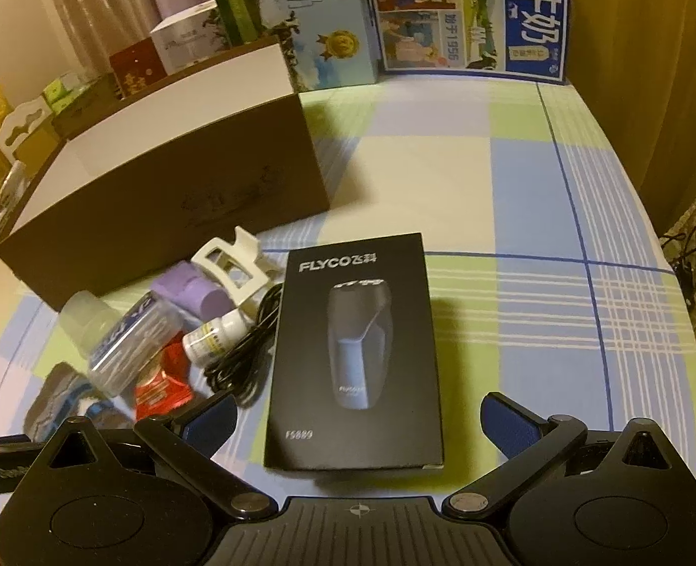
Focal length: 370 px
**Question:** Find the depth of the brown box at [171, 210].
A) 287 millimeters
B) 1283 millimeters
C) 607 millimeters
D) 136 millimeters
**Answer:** A

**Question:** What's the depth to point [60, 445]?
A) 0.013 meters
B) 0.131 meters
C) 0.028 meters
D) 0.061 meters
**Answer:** D

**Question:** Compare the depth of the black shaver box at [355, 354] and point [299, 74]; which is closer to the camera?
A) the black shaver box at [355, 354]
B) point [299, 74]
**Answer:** A

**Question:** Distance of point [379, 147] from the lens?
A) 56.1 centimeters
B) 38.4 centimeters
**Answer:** B

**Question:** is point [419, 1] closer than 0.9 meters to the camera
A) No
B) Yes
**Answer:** B

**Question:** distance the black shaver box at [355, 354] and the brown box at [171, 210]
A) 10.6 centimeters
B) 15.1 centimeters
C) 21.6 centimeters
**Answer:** C

